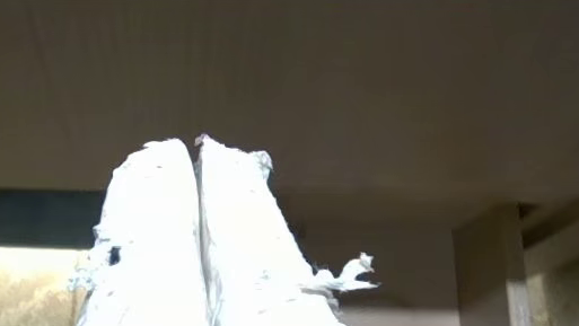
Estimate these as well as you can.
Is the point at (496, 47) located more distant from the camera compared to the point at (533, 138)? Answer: no
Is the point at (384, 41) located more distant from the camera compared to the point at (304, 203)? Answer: no
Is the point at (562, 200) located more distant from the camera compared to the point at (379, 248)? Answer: no
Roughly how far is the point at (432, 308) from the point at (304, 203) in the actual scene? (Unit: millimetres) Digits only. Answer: 196
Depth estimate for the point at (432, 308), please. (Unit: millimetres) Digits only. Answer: 825
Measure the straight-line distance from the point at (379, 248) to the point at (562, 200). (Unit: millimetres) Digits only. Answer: 193
